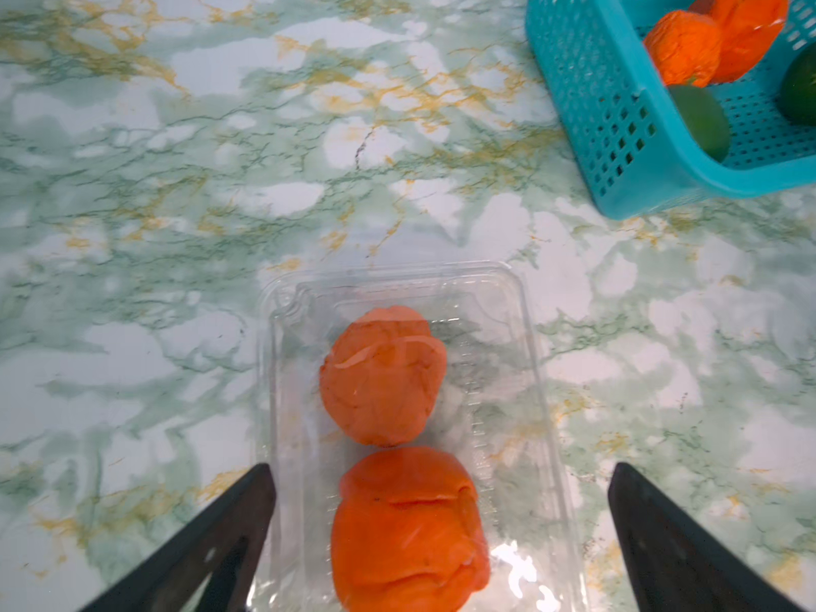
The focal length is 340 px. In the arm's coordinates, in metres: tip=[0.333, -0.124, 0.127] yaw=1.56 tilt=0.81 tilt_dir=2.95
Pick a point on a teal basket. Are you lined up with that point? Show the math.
Teal basket: pixel (648, 171)
Where the gripper would land if it went straight down: (407, 451)
Gap right in the image ~ 0.138 m
Gap up in the image ~ 0.145 m
Image right, in the arm's axes = (cos(yaw), sin(yaw)) = (cos(1.56), sin(1.56)) = (0.011, 1.000)
Image up, in the arm's axes = (-sin(yaw), cos(yaw)) = (-1.000, 0.011)
Move = gap right * image right + gap up * image up = 0.138 * (0.011, 1.000) + 0.145 * (-1.000, 0.011) = (-0.143, 0.140) m
New position = tip + move = (0.333, -0.124) + (-0.143, 0.140) = (0.190, 0.016) m
Distance to move = sqrt((-0.143)**2 + 0.140**2) = 0.200 m
Lined up (within 0.02 m)? 0.200 >= 0.02, so no
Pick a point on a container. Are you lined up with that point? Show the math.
Container: pixel (488, 424)
Where the gripper would land if it went straight down: (407, 451)
Gap right in the image ~ 0.056 m
Gap up in the image ~ 0.010 m
Image right, in the arm's axes = (cos(yaw), sin(yaw)) = (cos(1.56), sin(1.56)) = (0.011, 1.000)
Image up, in the arm's axes = (-sin(yaw), cos(yaw)) = (-1.000, 0.011)
Move = gap right * image right + gap up * image up = 0.056 * (0.011, 1.000) + 0.010 * (-1.000, 0.011) = (-0.009, 0.056) m
New position = tip + move = (0.333, -0.124) + (-0.009, 0.056) = (0.324, -0.068) m
Distance to move = sqrt((-0.009)**2 + 0.056**2) = 0.057 m
Lined up (within 0.02 m)? 0.057 >= 0.02, so no
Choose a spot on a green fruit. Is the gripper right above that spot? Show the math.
Green fruit: pixel (702, 113)
Where the gripper would land if it went straight down: (407, 451)
Gap right in the image ~ 0.193 m
Gap up in the image ~ 0.195 m
Image right, in the arm's axes = (cos(yaw), sin(yaw)) = (cos(1.56), sin(1.56)) = (0.011, 1.000)
Image up, in the arm's axes = (-sin(yaw), cos(yaw)) = (-1.000, 0.011)
Move = gap right * image right + gap up * image up = 0.193 * (0.011, 1.000) + 0.195 * (-1.000, 0.011) = (-0.193, 0.195) m
New position = tip + move = (0.333, -0.124) + (-0.193, 0.195) = (0.140, 0.071) m
Distance to move = sqrt((-0.193)**2 + 0.195**2) = 0.274 m
Lined up (within 0.02 m)? 0.274 >= 0.02, so no
